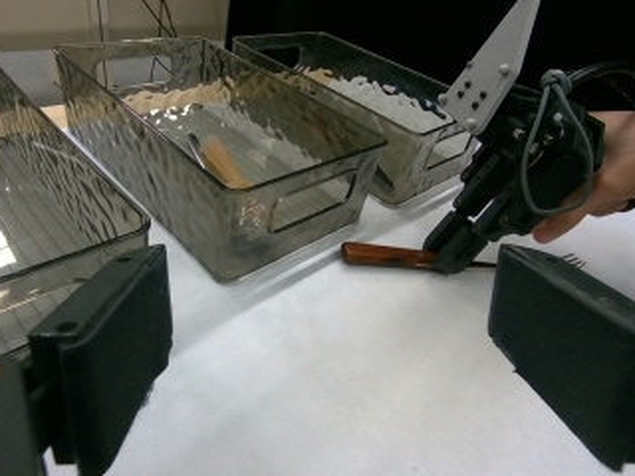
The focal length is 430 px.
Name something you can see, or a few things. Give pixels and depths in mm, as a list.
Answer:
- handle (383,256): 331 mm

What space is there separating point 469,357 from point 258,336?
0.448 ft

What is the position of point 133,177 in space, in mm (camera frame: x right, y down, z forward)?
(-142, -47, 324)

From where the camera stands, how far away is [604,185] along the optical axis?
279 millimetres

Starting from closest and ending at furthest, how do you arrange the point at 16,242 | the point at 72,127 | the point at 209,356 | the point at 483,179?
1. the point at 209,356
2. the point at 16,242
3. the point at 483,179
4. the point at 72,127

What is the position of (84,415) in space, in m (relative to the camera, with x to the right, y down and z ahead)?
(-0.036, 0.027, 0.064)

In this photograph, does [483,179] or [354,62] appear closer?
[483,179]

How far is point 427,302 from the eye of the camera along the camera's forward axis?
1.035 feet

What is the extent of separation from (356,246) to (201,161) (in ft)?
0.570

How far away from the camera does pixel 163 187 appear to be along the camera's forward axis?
29.3 cm

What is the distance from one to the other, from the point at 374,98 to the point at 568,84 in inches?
12.60

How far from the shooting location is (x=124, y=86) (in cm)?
42.1

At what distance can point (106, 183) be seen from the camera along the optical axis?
0.744 ft

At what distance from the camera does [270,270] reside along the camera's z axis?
1.006 feet

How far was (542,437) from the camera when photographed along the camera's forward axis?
247 mm

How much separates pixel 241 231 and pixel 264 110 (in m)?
0.200

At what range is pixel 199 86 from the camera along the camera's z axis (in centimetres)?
47.4
